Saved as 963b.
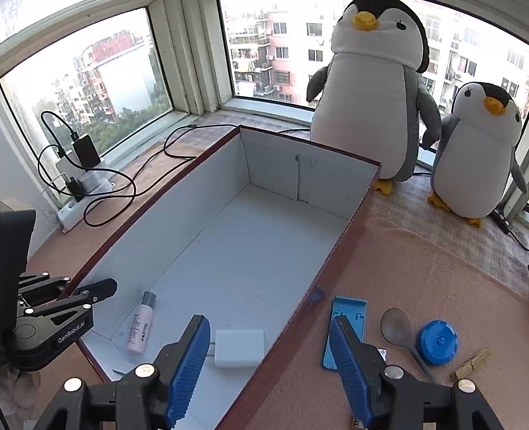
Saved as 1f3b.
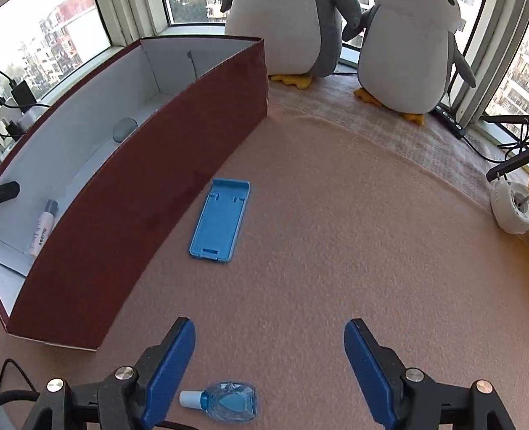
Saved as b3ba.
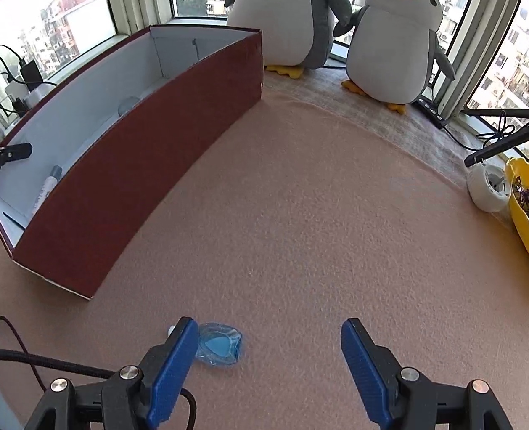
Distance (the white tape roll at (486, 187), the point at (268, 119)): 278 mm.
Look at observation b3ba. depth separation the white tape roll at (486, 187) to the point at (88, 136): 76 mm.
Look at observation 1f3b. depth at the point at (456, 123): 299 mm.
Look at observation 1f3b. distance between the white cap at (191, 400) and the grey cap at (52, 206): 269 mm.
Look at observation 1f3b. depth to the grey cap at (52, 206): 236 mm.
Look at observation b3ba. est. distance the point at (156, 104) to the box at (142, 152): 39 mm.
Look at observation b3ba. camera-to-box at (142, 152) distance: 187 mm.
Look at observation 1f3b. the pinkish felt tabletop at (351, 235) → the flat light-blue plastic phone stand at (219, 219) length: 116 mm.
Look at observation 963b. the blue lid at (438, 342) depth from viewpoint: 199 mm.
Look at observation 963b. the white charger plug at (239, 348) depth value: 213 mm.
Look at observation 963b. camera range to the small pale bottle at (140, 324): 241 mm.
